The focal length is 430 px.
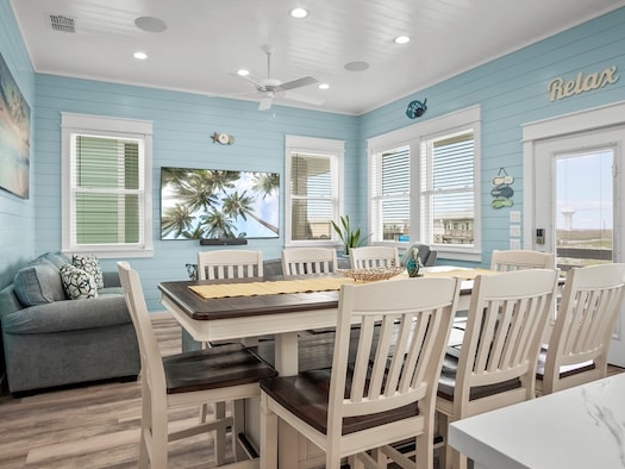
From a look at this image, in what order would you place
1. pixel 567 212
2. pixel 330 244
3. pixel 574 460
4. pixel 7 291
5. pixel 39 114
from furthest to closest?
pixel 330 244
pixel 39 114
pixel 567 212
pixel 7 291
pixel 574 460

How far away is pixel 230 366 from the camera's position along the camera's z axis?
6.07ft

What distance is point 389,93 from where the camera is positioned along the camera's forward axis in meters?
5.97

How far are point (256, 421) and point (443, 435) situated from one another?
0.92 meters

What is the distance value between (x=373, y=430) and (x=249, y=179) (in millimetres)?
5044

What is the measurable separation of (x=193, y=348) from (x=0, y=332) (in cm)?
141

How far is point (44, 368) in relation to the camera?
3.00 m

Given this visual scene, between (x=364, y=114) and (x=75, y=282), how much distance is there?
4.98 m

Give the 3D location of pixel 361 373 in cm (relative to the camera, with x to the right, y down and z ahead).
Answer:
(15, 43, 135)

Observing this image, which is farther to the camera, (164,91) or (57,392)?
(164,91)

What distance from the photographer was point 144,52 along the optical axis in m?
4.47

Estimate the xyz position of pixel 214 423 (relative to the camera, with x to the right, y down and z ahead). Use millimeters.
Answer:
(-467, 898, 2054)

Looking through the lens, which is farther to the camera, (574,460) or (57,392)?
(57,392)

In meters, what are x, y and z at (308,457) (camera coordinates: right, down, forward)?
(-0.02, 0.97, 1.90)

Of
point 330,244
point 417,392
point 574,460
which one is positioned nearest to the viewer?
point 574,460

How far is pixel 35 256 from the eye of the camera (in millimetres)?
4888

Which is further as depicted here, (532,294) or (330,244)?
(330,244)

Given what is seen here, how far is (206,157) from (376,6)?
10.2ft

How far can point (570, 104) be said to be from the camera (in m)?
4.02

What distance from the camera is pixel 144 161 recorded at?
5.51 meters

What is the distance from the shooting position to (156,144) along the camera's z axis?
556 centimetres

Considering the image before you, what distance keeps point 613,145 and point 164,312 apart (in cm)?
516

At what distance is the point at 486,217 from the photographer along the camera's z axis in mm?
4880
